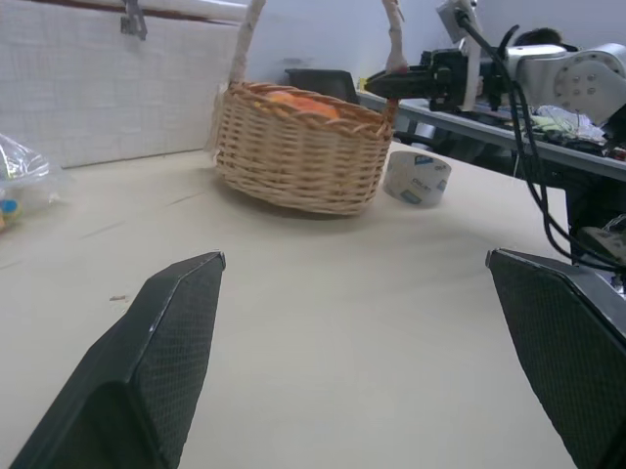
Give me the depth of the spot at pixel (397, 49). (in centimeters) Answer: 38.7
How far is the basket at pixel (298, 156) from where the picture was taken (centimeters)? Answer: 38.1
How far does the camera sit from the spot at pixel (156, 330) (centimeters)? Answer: 6.3
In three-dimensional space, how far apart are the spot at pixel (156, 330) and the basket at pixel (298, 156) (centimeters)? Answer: 33.2
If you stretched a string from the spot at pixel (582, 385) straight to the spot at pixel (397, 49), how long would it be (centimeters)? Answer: 38.8
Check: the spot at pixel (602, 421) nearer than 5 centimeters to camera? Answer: no
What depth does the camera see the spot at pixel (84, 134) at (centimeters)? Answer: 44.6
